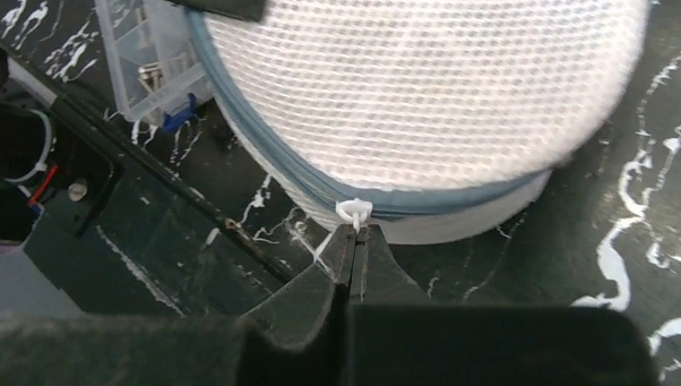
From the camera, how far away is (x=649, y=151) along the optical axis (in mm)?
242

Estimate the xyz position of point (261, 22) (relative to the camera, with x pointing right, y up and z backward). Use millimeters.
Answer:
(-28, 61, -175)

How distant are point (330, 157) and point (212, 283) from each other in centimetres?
23.6

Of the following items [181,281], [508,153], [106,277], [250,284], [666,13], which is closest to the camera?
[508,153]

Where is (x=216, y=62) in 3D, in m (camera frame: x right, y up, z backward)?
(-0.042, 0.045, -0.171)

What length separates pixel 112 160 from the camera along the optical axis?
42.0 centimetres

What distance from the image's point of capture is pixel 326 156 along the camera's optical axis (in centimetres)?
14.9

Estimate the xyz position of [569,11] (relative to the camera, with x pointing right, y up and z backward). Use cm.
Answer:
(6.9, 5.5, -14.0)

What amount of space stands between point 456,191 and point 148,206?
0.316 metres

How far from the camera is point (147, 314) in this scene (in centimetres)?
37.3

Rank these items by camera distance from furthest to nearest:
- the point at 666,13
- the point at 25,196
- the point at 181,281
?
the point at 25,196 → the point at 181,281 → the point at 666,13

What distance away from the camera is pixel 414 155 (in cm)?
14.3

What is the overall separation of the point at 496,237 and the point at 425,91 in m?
0.149

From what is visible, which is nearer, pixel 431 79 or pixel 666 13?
pixel 431 79

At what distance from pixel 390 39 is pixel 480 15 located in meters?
0.029

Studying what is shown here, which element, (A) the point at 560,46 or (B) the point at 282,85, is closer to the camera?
(A) the point at 560,46

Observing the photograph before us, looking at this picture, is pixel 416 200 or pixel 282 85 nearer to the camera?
pixel 416 200

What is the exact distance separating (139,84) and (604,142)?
0.324 meters

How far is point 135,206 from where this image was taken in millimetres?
403

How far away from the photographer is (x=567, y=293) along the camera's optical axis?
24.9 centimetres

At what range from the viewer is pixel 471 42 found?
14.7cm

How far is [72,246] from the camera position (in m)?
0.424

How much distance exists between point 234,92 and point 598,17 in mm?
116
